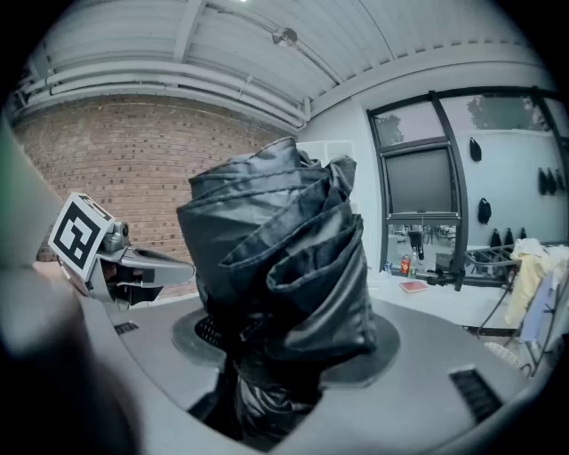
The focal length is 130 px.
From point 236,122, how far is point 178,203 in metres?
1.21

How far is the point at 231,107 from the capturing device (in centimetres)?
129.2

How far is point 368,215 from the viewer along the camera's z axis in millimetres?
1249

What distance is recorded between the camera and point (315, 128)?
5.663 ft

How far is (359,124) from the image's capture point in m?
1.25

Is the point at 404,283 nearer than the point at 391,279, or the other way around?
the point at 404,283

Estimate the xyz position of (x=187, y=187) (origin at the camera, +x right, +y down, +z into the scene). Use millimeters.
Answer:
(-967, -371, 1130)

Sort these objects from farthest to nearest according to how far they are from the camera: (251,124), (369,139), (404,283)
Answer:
(251,124)
(369,139)
(404,283)

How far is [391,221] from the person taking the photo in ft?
4.35

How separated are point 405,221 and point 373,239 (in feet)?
1.54

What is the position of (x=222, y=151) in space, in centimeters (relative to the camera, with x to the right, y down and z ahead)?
(-70.8, -83.8, 133.1)

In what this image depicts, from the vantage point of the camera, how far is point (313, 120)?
1.74 metres

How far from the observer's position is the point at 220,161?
4.359ft

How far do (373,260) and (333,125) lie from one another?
1.75 meters

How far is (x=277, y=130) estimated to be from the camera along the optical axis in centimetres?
180.7

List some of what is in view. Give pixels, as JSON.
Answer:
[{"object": "umbrella", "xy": [279, 257]}]

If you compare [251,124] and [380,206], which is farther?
[251,124]

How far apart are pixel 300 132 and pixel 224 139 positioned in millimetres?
1247
